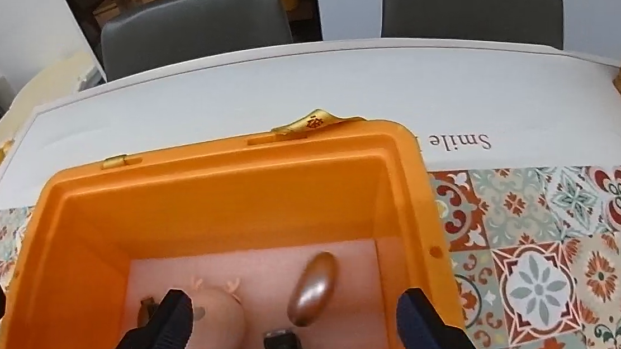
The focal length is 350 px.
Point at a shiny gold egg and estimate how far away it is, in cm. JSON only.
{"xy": [314, 290], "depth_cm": 25.8}
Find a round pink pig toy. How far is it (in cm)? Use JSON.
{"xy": [217, 334], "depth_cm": 25.6}
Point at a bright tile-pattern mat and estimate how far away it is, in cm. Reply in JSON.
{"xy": [558, 267], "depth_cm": 27.7}
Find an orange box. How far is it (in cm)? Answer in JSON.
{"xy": [233, 178], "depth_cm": 23.7}
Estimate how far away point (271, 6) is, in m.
0.519
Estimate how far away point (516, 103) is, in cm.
41.1
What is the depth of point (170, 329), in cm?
9.5
